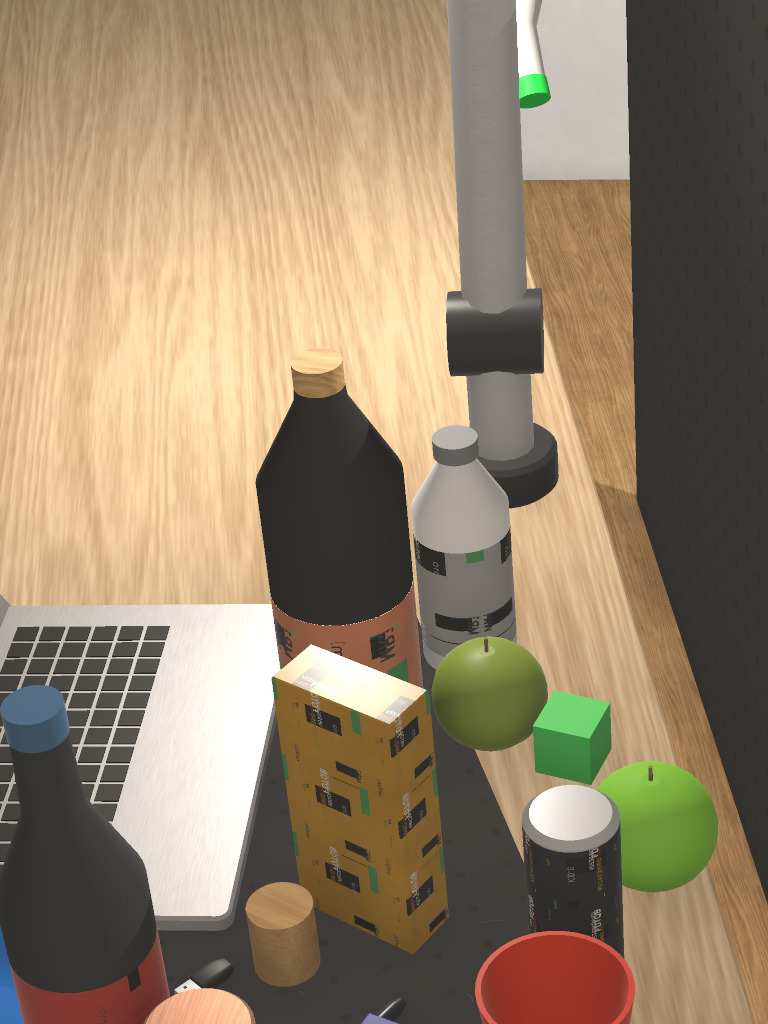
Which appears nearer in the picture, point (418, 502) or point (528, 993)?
point (528, 993)

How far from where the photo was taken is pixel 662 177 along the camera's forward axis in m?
2.780

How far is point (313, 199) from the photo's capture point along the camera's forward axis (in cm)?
218.1

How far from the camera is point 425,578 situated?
4.909 feet

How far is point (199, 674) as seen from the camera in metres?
1.533

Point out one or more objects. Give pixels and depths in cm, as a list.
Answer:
- cylinder (283, 934): 127.4 cm
- block (572, 737): 141.1 cm

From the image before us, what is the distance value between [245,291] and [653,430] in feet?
3.867

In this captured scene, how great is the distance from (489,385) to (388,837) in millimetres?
486

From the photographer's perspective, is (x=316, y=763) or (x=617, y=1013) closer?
(x=617, y=1013)

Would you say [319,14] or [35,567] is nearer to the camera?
[35,567]

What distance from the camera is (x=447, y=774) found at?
4.734ft

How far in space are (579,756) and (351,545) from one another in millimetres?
232

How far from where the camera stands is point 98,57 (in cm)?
253.8

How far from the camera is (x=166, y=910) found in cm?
134.1

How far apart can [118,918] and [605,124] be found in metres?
3.304

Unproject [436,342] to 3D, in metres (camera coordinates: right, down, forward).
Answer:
(0.045, -0.146, 1.924)

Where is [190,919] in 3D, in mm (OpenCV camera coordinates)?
(-116, 244, 1335)

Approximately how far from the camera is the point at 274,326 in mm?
1972
